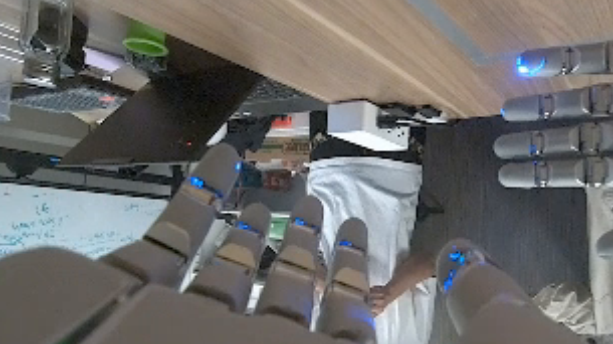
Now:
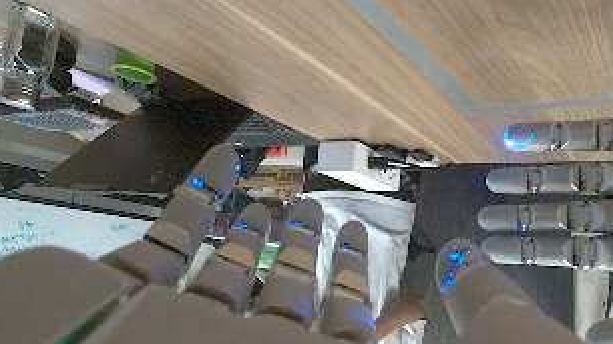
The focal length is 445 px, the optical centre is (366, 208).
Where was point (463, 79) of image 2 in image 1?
[470, 28]
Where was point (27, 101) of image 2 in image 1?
[48, 79]
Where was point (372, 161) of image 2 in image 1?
[381, 121]
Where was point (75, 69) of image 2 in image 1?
[86, 47]
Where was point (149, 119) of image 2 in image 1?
[159, 93]
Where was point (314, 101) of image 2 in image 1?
[324, 63]
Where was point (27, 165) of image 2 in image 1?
[38, 151]
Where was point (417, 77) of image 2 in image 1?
[425, 30]
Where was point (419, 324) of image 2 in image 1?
[431, 283]
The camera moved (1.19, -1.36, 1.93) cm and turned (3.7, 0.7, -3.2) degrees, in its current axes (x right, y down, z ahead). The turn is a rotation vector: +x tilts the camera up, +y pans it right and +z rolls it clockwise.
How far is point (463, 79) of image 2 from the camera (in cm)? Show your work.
In image 1: (470, 28)
Lens distortion: small, but non-square pixels can throw off triangulation
Depth ≈ 41.1 cm
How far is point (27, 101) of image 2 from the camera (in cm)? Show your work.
In image 1: (48, 79)
Lens distortion: small, but non-square pixels can throw off triangulation
Depth ≈ 45.7 cm
